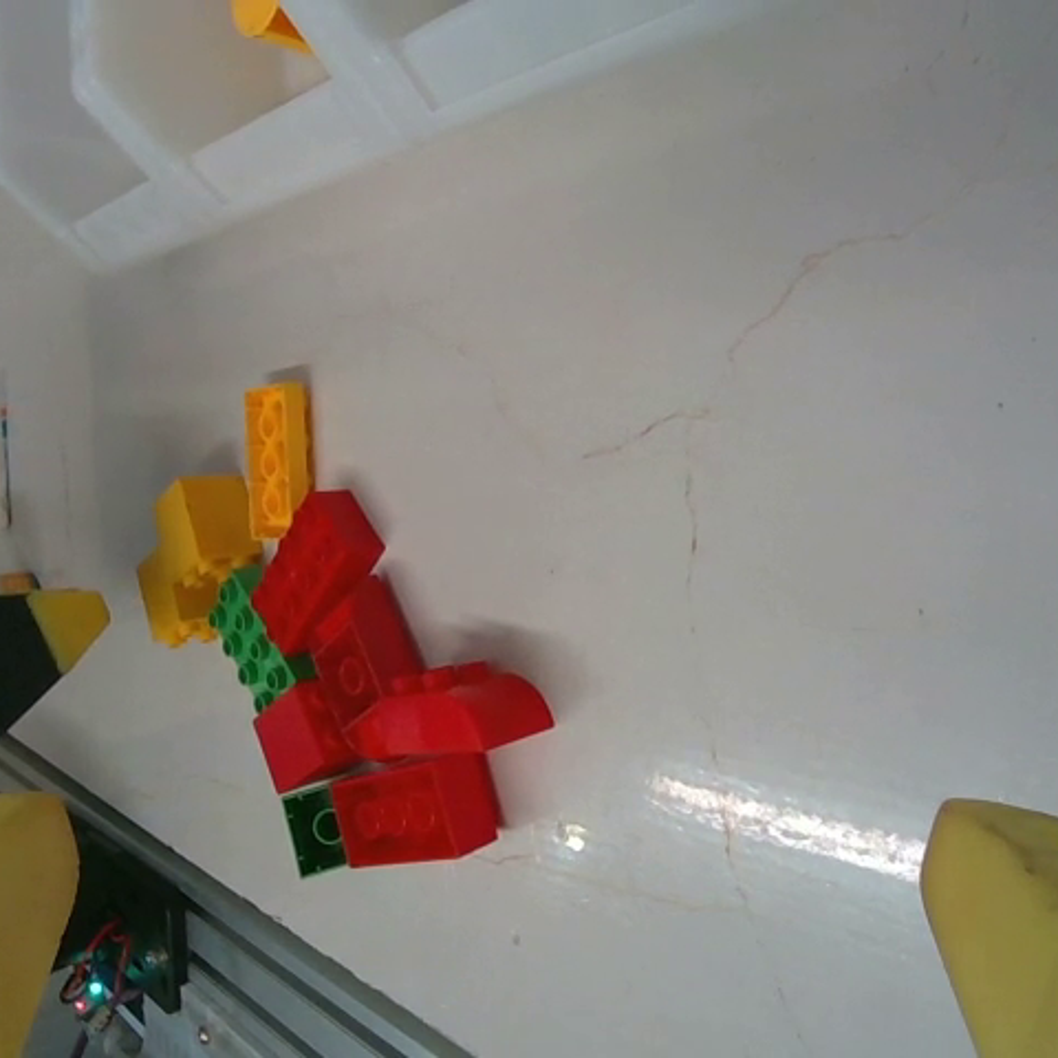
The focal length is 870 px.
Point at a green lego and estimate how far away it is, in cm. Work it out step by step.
Pixel: (311, 821)
Endpoints: (305, 792), (324, 869)
Size in pixels = √((324 - 305)² + (869 - 792)²) = 79 px
True size ≈ 3.0 cm
Depth = focal length · true size / size in pixels = 870 · 3.0 / 79 = 33.0 cm
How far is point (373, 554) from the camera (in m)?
0.32
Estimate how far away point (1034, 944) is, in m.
0.08
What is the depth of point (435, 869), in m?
0.32
